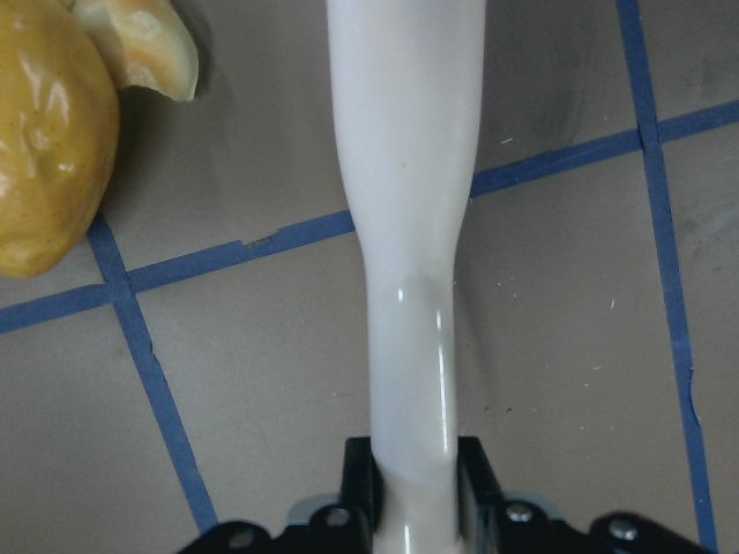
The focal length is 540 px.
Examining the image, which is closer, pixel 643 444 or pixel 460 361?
pixel 460 361

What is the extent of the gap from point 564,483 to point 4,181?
27.2cm

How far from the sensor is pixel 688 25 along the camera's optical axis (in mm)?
237

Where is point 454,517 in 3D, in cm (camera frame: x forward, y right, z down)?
(14.5, 2.3, 6.5)

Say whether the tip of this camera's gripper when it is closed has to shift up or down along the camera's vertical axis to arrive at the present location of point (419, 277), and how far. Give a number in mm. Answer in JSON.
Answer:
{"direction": "up", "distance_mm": 58}

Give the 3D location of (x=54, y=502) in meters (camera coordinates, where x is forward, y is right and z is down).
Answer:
(0.240, -0.142, 0.101)

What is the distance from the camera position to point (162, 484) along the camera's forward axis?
9.64 inches

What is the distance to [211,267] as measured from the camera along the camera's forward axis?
230 millimetres

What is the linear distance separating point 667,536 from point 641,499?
20.6 centimetres

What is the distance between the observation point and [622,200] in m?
0.25

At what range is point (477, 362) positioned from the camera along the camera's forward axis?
25.4 cm

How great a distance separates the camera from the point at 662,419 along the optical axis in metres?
0.27

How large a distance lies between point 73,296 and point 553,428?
0.23 meters

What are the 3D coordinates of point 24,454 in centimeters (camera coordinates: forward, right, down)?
(23.4, -15.2, 7.7)

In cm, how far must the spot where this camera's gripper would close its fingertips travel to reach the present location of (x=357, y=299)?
9.6

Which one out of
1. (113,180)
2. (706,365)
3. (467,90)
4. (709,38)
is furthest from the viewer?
(706,365)

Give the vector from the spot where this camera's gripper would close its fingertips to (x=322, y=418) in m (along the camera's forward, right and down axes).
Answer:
(0.089, -0.035, 0.007)

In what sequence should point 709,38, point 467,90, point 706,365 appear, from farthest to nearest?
point 706,365 > point 709,38 > point 467,90

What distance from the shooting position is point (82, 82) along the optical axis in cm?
17.2

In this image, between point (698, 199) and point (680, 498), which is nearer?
point (698, 199)

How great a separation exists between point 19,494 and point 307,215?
180 mm

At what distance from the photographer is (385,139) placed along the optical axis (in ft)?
0.44

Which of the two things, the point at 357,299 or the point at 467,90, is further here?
the point at 357,299

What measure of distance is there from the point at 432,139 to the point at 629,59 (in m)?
0.16

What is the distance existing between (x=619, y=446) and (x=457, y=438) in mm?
161

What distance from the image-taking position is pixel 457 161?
0.14 m

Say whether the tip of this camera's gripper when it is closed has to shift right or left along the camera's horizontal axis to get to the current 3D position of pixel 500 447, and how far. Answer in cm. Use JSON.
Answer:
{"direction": "right", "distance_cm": 5.1}
